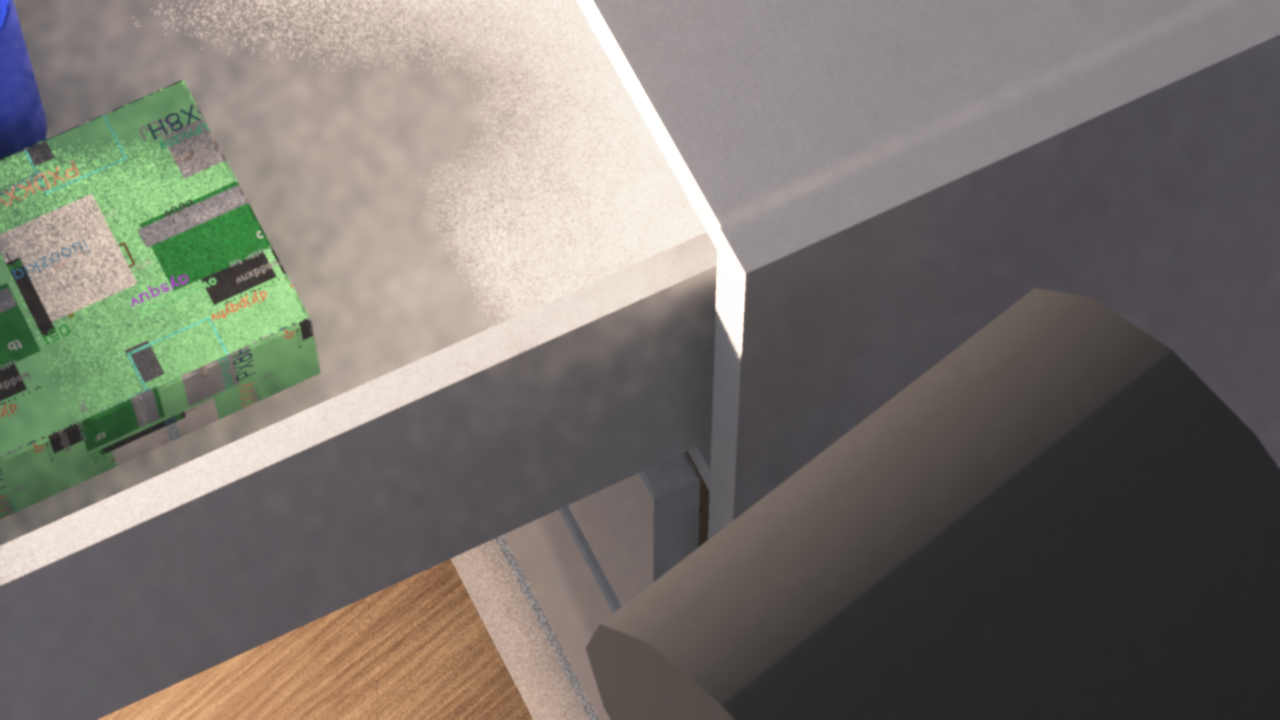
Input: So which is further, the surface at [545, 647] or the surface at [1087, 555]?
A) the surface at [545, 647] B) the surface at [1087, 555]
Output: A) the surface at [545, 647]
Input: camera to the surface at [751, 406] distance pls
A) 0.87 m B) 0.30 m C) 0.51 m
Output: A) 0.87 m
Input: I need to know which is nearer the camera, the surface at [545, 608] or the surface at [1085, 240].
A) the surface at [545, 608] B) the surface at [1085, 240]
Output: B) the surface at [1085, 240]
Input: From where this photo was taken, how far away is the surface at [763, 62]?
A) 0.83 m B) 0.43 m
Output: A) 0.83 m
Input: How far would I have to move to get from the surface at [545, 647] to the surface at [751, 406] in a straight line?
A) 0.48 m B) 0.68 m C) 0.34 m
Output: C) 0.34 m
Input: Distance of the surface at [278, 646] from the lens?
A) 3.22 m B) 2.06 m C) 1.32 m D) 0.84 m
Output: C) 1.32 m
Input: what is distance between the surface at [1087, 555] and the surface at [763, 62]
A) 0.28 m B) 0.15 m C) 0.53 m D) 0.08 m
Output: B) 0.15 m
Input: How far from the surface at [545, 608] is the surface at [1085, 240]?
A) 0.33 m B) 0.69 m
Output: A) 0.33 m
